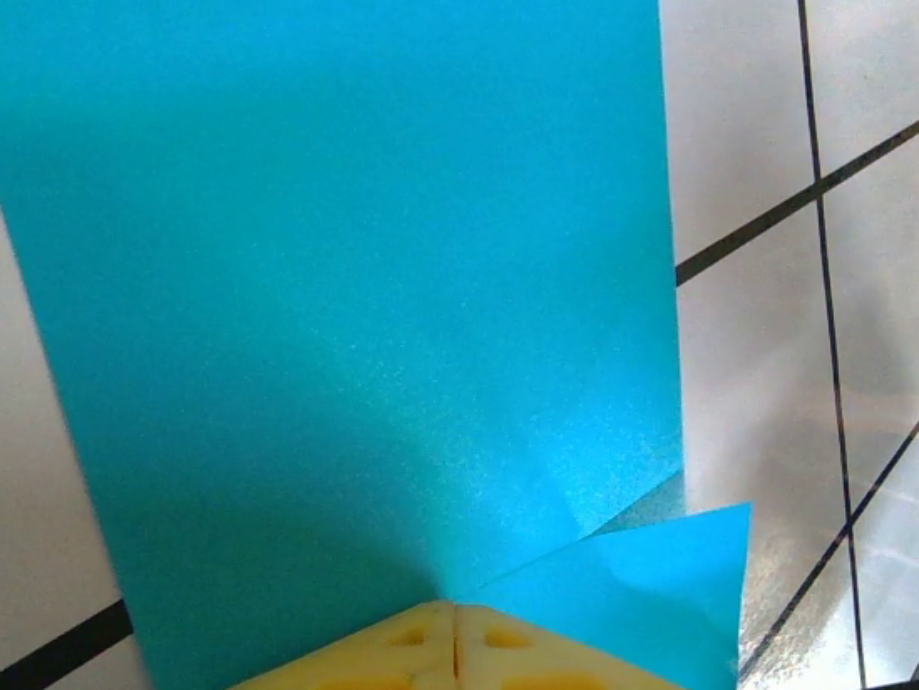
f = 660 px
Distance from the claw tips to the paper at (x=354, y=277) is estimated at 0.052 m.
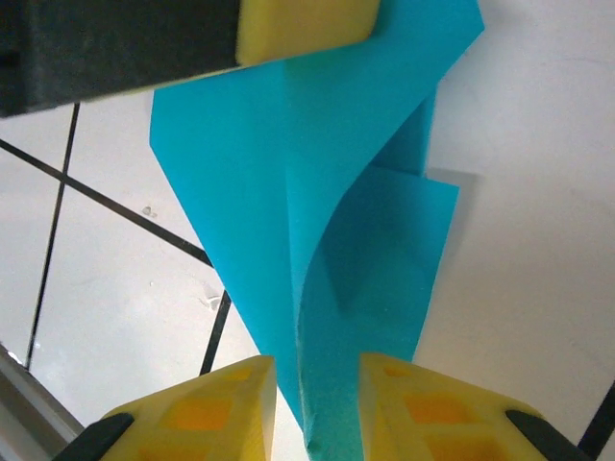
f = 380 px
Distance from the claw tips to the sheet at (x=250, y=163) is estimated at 0.063 m.
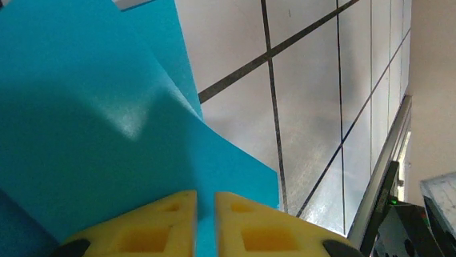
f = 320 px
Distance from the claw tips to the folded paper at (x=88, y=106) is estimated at 0.048 m.
